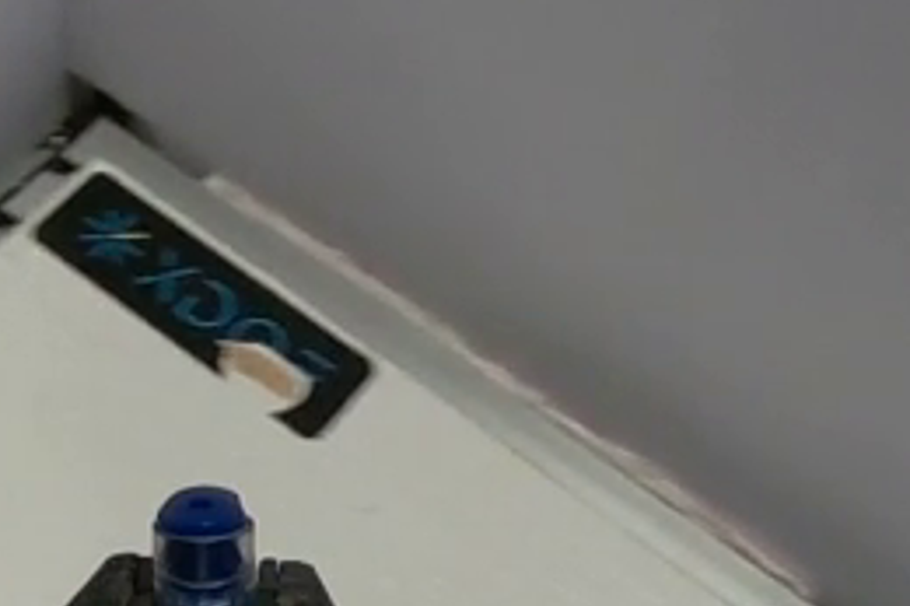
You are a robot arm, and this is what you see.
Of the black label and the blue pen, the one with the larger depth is the black label.
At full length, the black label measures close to 4.4 inches.
